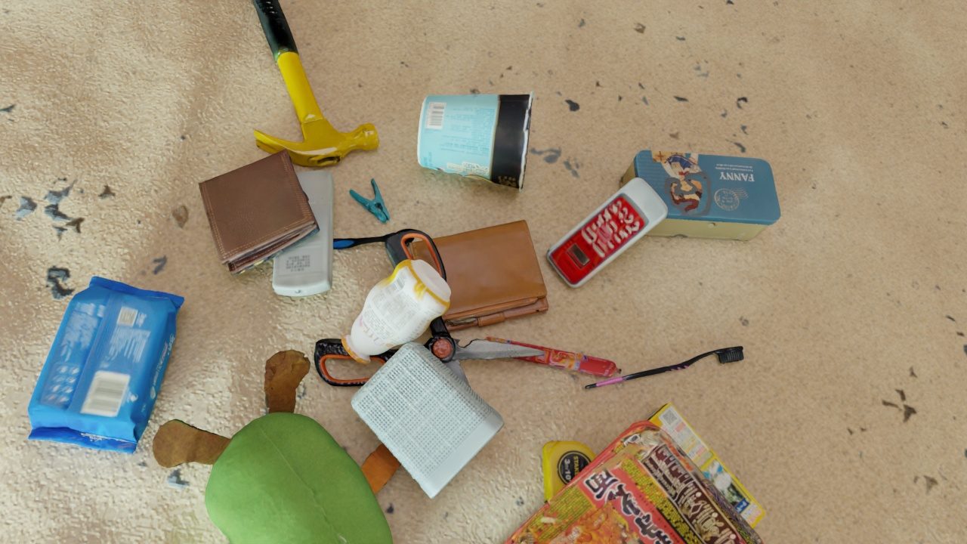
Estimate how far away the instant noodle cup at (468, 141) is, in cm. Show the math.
Endpoints: (417, 141), (528, 141)
Physical span ≈ 12.4 cm
Span in the image = 528 - 417 = 111 px
Focal length ≈ 690 px
Depth = focal length * physical span / span in the image = 690 * 12.4 / 111 = 77.1 cm
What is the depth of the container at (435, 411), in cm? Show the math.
Endpoints: (377, 369), (471, 460)
Physical span ≈ 11.8 cm
Span in the image = sqrt((471 - 377)^2 + (460 - 369)^2) = 131 px
Depth = focal length * physical span / span in the image = 690 * 11.8 / 131 = 62.2 cm
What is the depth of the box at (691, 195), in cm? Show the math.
Endpoints: (621, 186), (777, 194)
Physical span ≈ 18.2 cm
Span in the image = sqrt((777 - 621)^2 + (194 - 186)^2) = 156 px
Depth = focal length * physical span / span in the image = 690 * 18.2 / 156 = 80.5 cm
